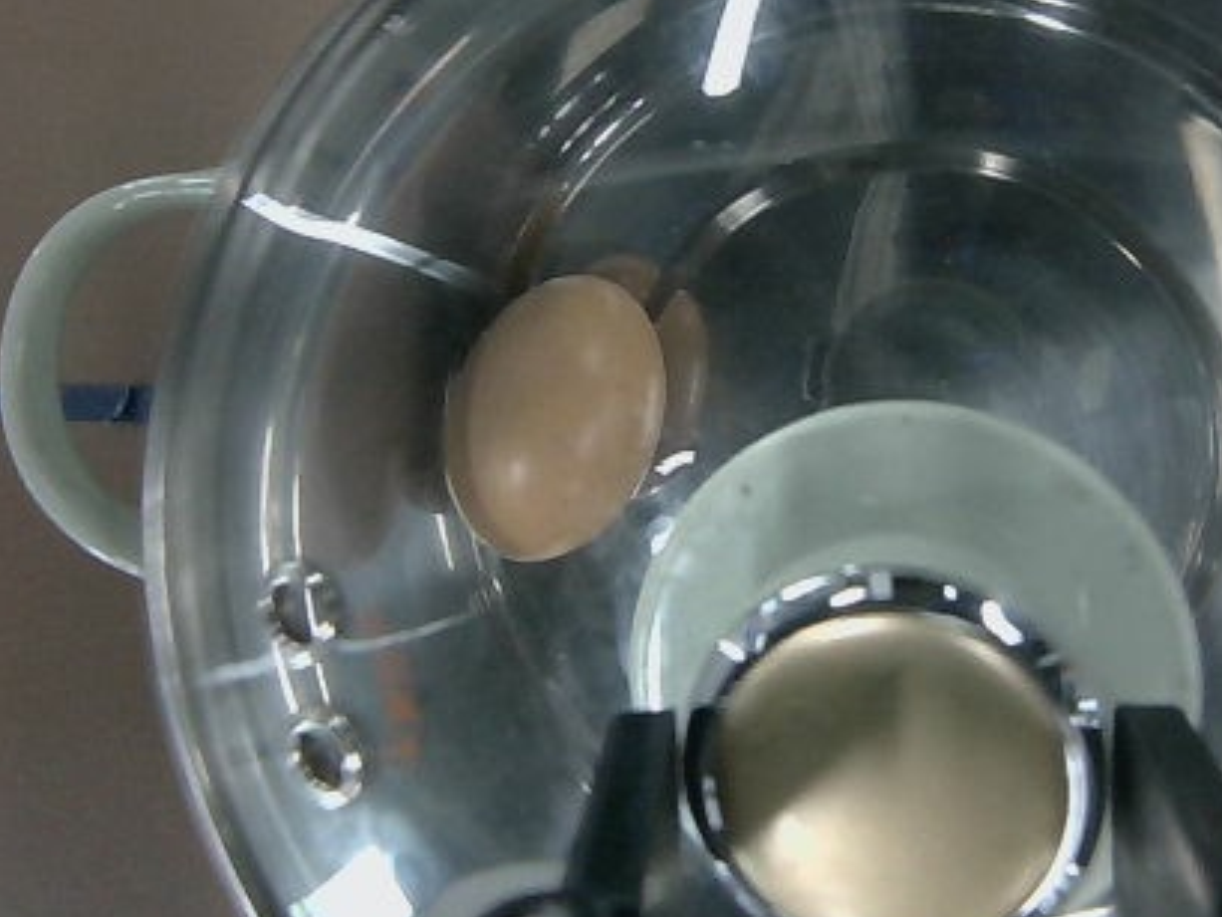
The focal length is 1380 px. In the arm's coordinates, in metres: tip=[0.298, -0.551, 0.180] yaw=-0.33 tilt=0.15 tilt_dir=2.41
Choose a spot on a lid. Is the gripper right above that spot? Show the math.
Lid: at (1071, 97)
Going straight down, the gripper lands at: (894, 793)
Offset right in the picture ≈ 0.028 m
Offset up in the picture ≈ 0.090 m
Picture right, in the arm's axes = (cos(yaw), sin(yaw)) = (cos(-0.33), sin(-0.33)) = (0.946, -0.324)
Picture up, in the arm's axes = (-sin(yaw), cos(yaw)) = (0.324, 0.946)
Move = offset right · picture right + offset up · picture up = 0.028 · (0.946, -0.324) + 0.090 · (0.324, 0.946) = (0.056, 0.076) m
New position = tip + move = (0.298, -0.551) + (0.056, 0.076) = (0.354, -0.475) m
Length of the move = √(0.056² + 0.076²) = 0.094 m
Lined up (within 0.02 m)? 0.094 ≥ 0.02, so no
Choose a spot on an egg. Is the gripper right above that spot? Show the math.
Egg: at (554, 410)
Going straight down, the gripper lands at: (894, 793)
Offset right in the picture ≈ -0.072 m
Offset up in the picture ≈ 0.030 m
Picture right, in the arm's axes = (cos(yaw), sin(yaw)) = (cos(-0.33), sin(-0.33)) = (0.946, -0.324)
Picture up, in the arm's axes = (-sin(yaw), cos(yaw)) = (0.324, 0.946)
Move = offset right · picture right + offset up · picture up = -0.072 · (0.946, -0.324) + 0.030 · (0.324, 0.946) = (-0.058, 0.052) m
New position = tip + move = (0.298, -0.551) + (-0.058, 0.052) = (0.240, -0.499) m
Length of the move = √((-0.058)² + 0.052²) = 0.078 m
Lined up (within 0.02 m)? 0.078 ≥ 0.02, so no
